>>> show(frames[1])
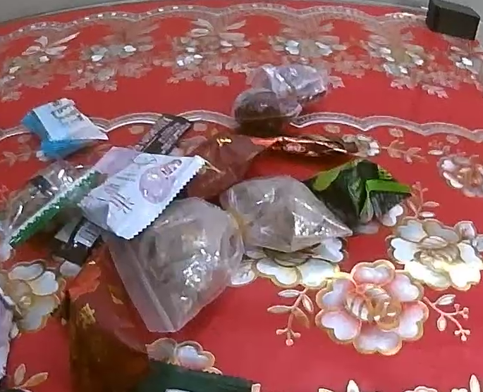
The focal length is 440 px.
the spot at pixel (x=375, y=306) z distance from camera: 218 mm
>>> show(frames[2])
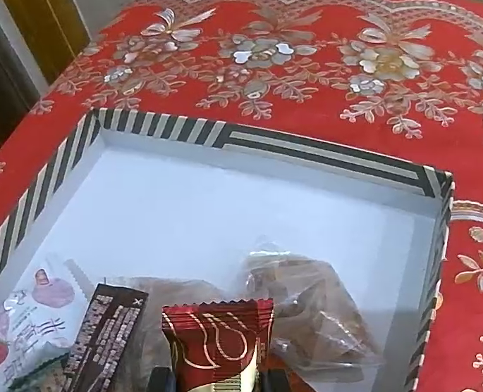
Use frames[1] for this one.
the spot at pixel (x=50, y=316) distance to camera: 213 mm
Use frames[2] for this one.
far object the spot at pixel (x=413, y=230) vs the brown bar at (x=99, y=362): The spot at pixel (x=413, y=230)
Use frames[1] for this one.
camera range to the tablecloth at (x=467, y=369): 189 mm
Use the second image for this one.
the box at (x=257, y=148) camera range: 243 mm
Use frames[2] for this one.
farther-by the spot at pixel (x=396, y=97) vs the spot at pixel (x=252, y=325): 175 mm
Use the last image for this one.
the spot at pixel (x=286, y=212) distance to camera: 241 mm
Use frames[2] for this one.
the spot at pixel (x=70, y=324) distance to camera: 189 mm
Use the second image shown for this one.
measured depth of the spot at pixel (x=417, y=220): 226 mm
